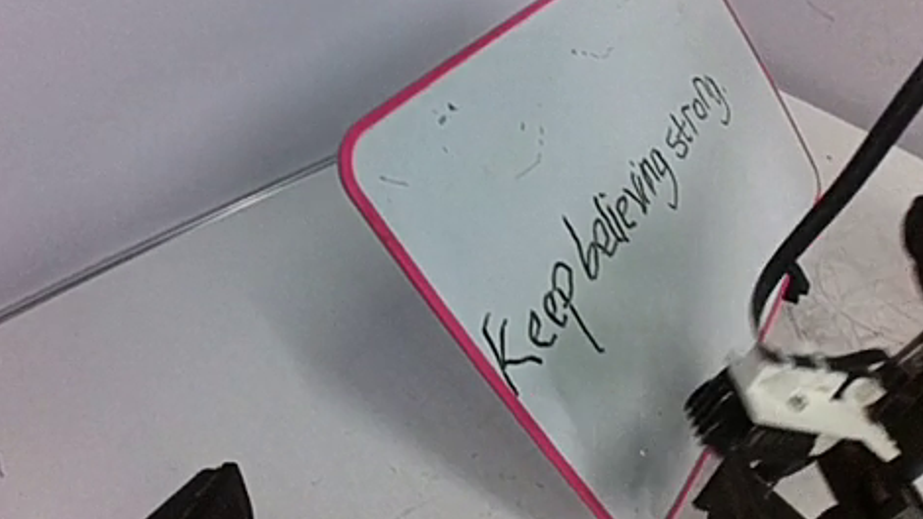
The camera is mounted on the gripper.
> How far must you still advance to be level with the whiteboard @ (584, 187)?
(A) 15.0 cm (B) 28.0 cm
B
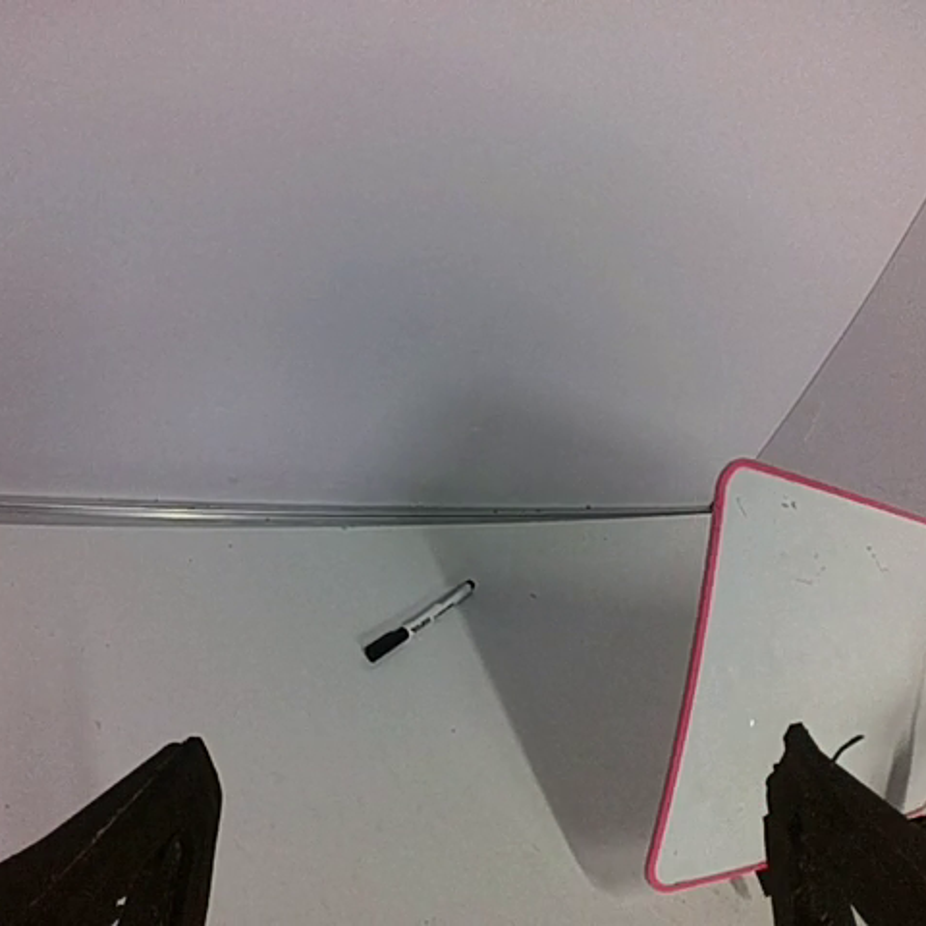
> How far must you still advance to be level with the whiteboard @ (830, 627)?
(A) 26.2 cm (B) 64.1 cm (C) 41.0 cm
A
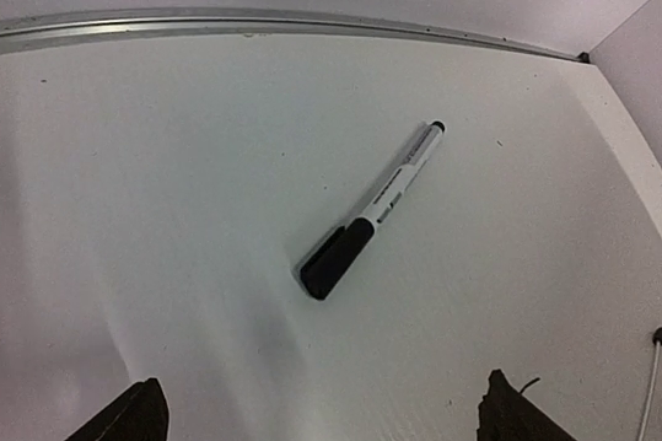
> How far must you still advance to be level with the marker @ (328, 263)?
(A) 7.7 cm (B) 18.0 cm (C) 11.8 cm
A
